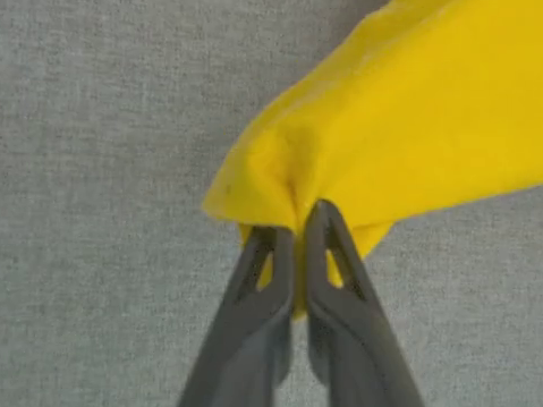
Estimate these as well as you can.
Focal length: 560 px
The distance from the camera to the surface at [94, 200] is 6.3 in.
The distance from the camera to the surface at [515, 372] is 8.8 in.
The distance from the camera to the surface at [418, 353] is 8.0 in.
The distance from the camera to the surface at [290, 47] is 7.3 in.
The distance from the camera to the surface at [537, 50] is 6.0 in.
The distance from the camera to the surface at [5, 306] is 6.0 in.
